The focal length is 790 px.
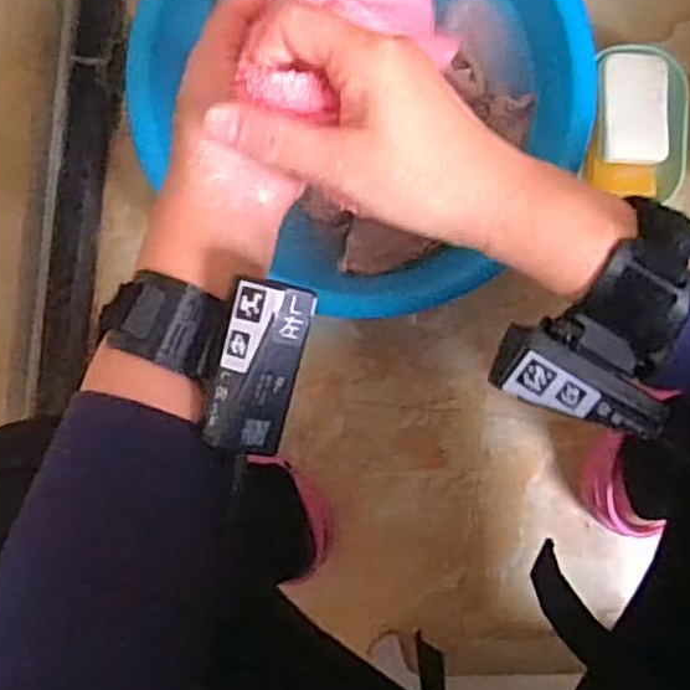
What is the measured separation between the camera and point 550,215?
0.295 m

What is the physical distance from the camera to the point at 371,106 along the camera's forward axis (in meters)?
0.287

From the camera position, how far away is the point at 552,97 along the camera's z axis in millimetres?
657

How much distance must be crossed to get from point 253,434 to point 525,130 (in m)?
0.484

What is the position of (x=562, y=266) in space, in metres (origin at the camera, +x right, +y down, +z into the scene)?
(0.083, -0.031, 0.296)

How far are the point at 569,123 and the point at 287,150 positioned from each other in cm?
43.0

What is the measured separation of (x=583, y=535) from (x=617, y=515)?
0.098m

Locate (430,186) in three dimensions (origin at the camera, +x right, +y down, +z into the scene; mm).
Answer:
(33, -62, 296)

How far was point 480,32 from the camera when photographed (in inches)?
27.05

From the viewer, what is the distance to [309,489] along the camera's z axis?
75.1 cm

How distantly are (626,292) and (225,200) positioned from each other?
17.1 cm

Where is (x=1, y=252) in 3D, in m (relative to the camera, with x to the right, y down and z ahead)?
(-0.344, -0.097, 0.799)

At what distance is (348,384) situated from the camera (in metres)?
0.800

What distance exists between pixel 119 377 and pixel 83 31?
0.502 m

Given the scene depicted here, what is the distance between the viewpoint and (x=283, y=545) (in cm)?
65.8

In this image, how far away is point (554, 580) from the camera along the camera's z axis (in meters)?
0.544

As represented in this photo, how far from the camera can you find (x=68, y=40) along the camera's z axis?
69.2 cm
